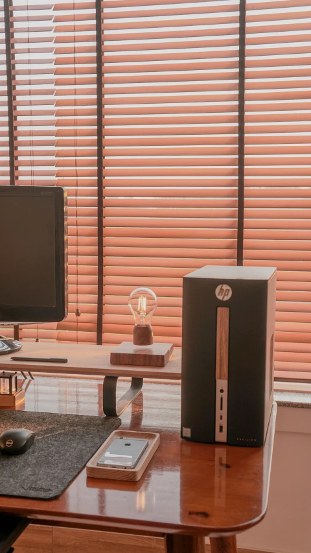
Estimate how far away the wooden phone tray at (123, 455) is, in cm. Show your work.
Opposite edges: (87, 476), (159, 434)
Physical size across the line of sight ~ 16.5 cm
Size in pixels = sqrt((159 - 87)**2 + (476 - 434)**2) = 83 px
Focal length ~ 520 px
Depth = focal length * physical size / size in pixels = 520 * 16.5 / 83 = 103.4 cm
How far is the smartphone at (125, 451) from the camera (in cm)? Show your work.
Opposite edges: (97, 465), (148, 441)
Physical size across the line of sight ~ 11.8 cm
Size in pixels = sqrt((148 - 97)**2 + (465 - 441)**2) = 56 px
Depth = focal length * physical size / size in pixels = 520 * 11.8 / 56 = 109.6 cm
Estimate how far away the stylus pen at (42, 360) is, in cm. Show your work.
Opposite edges: (10, 358), (67, 360)
Physical size across the line of sight ~ 15.8 cm
Size in pixels = sqrt((67 - 10)**2 + (360 - 358)**2) = 57 px
Depth = focal length * physical size / size in pixels = 520 * 15.8 / 57 = 144.1 cm
